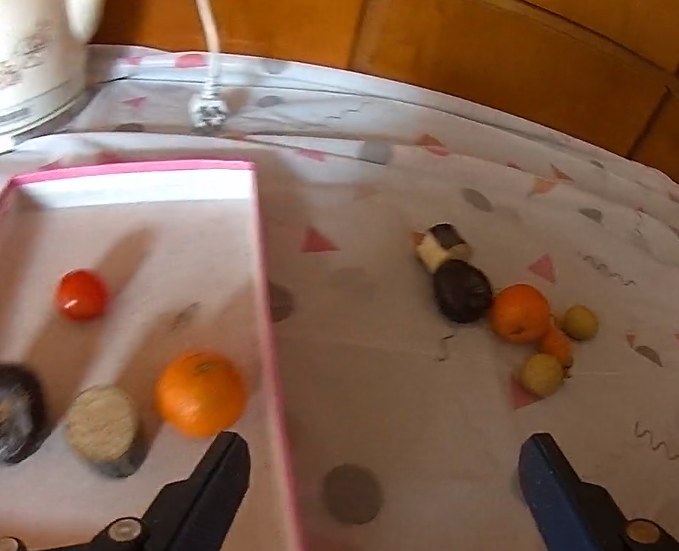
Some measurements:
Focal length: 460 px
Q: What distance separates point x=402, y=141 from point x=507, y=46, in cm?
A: 17.3
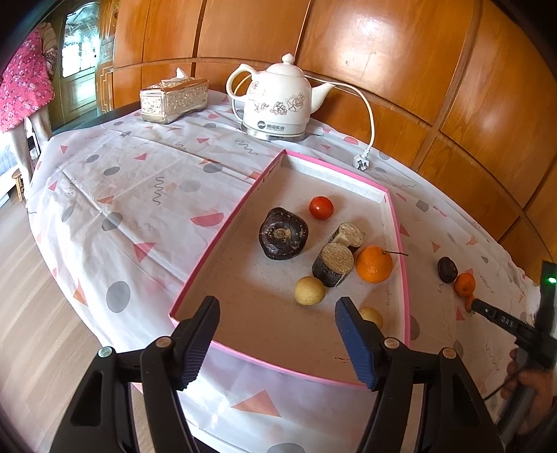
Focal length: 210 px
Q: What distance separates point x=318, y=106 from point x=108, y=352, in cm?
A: 50.2
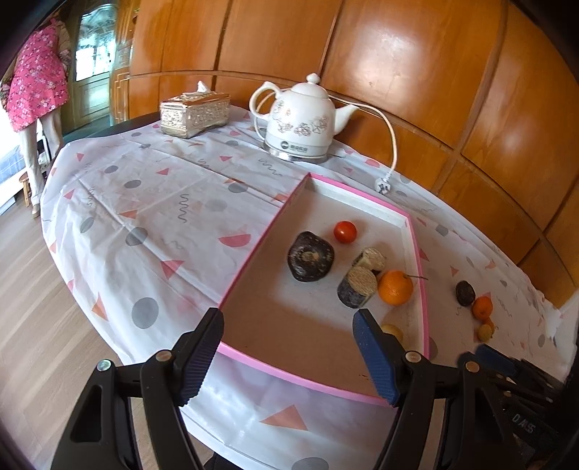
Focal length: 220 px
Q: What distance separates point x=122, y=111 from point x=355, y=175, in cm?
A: 142.7
